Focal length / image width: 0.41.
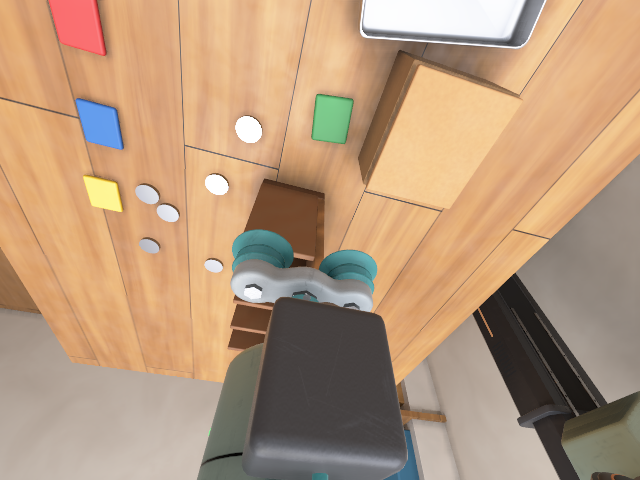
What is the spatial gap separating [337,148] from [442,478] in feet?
6.024

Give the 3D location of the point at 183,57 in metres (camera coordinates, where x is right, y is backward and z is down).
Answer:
(-0.166, -0.339, -0.221)

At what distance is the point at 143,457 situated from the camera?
63.75 inches

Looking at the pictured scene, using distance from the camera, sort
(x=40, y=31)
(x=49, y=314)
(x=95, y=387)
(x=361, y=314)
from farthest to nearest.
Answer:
(x=95, y=387) > (x=49, y=314) > (x=40, y=31) > (x=361, y=314)

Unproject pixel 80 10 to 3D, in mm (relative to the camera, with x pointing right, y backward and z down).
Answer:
(-262, -306, -251)

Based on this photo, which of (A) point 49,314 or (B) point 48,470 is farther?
(B) point 48,470

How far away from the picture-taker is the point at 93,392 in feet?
5.845

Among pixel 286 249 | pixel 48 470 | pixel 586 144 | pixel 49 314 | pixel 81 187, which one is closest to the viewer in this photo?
pixel 286 249

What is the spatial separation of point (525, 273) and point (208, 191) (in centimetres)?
151.1

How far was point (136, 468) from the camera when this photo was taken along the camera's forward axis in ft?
5.177

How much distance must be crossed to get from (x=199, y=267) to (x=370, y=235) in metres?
0.351

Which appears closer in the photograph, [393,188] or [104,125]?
[393,188]

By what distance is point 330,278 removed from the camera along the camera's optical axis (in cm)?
13.7

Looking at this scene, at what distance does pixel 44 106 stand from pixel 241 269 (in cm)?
46.4

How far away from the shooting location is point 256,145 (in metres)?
0.407

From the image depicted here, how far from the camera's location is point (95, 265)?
57.6 cm

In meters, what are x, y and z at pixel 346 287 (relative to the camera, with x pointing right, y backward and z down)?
(0.013, -0.134, 0.023)

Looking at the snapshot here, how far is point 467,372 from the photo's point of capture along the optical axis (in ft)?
5.201

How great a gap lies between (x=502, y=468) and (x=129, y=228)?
174.7 cm

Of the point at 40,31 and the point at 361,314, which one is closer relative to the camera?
the point at 361,314

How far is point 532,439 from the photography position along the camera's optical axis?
1.165 meters

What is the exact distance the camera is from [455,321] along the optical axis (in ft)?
2.216

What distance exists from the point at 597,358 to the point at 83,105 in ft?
5.184
